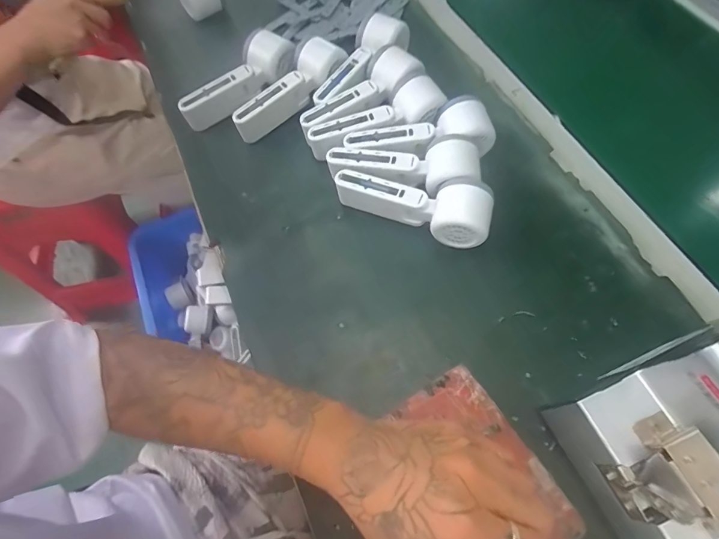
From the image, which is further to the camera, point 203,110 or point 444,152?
point 203,110

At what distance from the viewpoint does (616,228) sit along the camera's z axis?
426 millimetres

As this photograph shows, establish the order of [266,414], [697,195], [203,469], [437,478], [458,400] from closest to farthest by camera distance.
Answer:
[437,478] → [266,414] → [458,400] → [203,469] → [697,195]

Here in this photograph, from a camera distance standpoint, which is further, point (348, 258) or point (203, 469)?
point (203, 469)

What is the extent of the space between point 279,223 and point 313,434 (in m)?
0.25

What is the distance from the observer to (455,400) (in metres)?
0.33

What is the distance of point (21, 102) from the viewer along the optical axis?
635 millimetres

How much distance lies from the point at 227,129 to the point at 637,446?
53.5 cm

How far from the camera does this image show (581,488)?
1.091 ft

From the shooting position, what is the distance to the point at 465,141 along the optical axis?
1.397 ft

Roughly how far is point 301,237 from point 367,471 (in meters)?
0.25

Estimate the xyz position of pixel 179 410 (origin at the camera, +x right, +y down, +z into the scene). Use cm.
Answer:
(-13.5, 10.6, 30.1)

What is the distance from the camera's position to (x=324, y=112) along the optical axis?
46.5cm

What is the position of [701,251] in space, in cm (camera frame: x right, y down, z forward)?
(96.2, -5.0, 112.8)

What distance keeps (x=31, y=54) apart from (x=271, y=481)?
660 mm

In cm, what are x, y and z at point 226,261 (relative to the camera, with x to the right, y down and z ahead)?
(-14.7, -0.9, 44.3)

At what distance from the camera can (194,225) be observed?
977 mm

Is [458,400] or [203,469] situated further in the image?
[203,469]

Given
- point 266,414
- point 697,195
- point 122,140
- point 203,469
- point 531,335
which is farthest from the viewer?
point 697,195

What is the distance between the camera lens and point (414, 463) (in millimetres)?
254

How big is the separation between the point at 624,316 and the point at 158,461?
1.762ft

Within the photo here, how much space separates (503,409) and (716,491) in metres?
0.15

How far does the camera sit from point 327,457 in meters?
0.27
